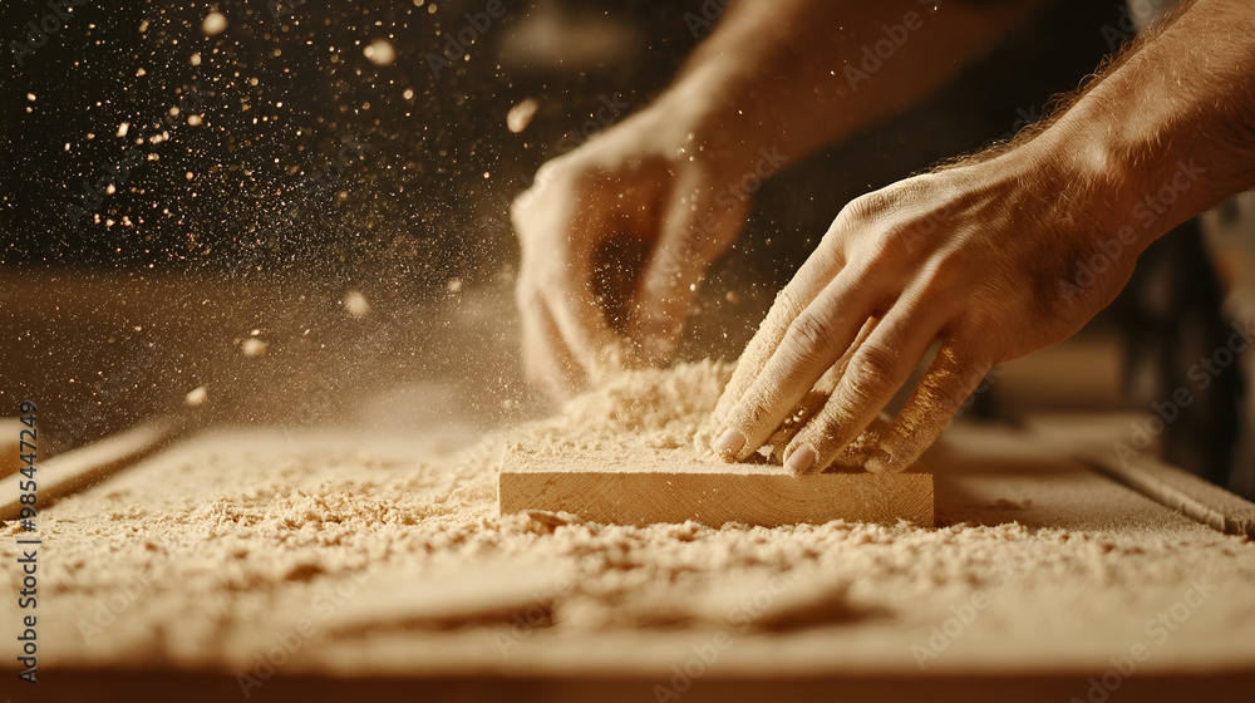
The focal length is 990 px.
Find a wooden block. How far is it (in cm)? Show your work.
Pixel: (700, 488)
Endpoints: (501, 481), (930, 500)
Size in the image = √((930 - 501)² + (500 - 481)²) = 429 px
True size ≈ 16.5 cm
Distance from the camera = focal length × true size / size in the image = 990 × 16.5 / 429 = 38.1 cm
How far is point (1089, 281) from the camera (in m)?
0.39
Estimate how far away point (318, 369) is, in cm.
56.9
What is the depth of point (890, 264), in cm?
37.9
